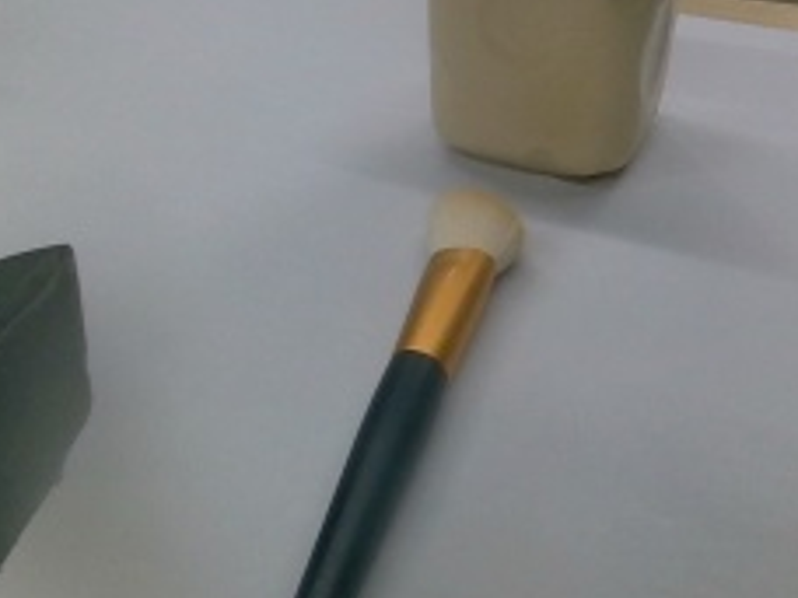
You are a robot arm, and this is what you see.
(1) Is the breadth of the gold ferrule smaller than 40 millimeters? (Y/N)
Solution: Y.
